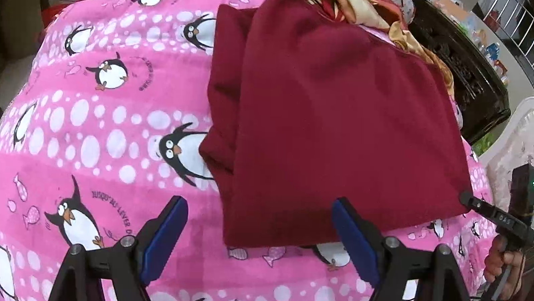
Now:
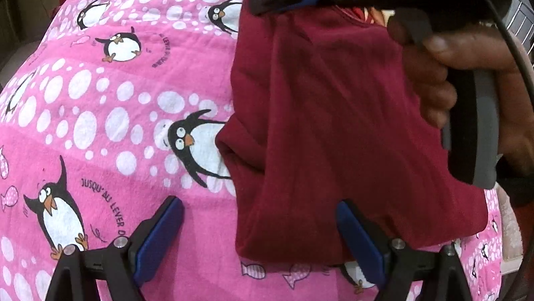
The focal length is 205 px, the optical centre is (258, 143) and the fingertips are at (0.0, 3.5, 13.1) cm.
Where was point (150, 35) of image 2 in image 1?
[134, 59]
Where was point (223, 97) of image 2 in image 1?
[202, 110]
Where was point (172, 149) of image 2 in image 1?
[164, 159]
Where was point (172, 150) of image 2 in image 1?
[163, 159]
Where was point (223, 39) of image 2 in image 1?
[199, 56]
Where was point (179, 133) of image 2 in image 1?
[168, 145]
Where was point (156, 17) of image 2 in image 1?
[137, 40]
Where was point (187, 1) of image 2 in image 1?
[164, 21]
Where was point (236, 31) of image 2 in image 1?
[211, 46]
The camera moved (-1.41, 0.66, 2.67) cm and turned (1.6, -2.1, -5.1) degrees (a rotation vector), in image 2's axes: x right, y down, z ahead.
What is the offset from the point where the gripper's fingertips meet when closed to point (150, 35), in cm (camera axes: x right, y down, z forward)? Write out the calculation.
Same point in image 1: (134, 59)
Lens distortion: too large to triangulate
Depth ~ 14.8 cm
Right of the camera ~ -9.7 cm
Down from the camera ~ -9.7 cm
Offset = (right, down, depth) - fingertips = (-9.7, -9.7, 14.8) - (0.0, 3.5, 13.1) = (-9.7, -13.2, 1.7) cm
If I closed now, would that point be between the fingertips? no
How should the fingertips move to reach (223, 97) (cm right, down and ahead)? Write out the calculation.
Same point in image 1: (202, 110)
Lens distortion: small
With the camera's turn undone = (202, 110) rotated by (-1.6, 2.1, 5.1) degrees = (213, 112)
Parallax in y = 112 - 97 = 15 px
Pixels from centre = 112 - 143 = -31 px
Depth = (focal length * move down - pixels from centre * move ahead) / parallax = (205 * 0.66 - (-31) * 2.67) / 15 = (135.3 - (-82.77)) / 15 = 218.07 / 15 = 14.5 cm
Right of the camera = (x - centre x) * depth / focal length = (223 - 258) * 14.5 / 205 = -2.5 cm
Down from the camera = (y - centre y) * depth / focal length = (97 - 143) * 14.5 / 205 = -3.3 cm
Offset = (right, down, depth) - fingertips = (-2.5, -3.3, 14.5) - (0.0, 3.5, 13.1) = (-2.5, -6.8, 1.4) cm
If I closed now, would that point be between the fingertips? no
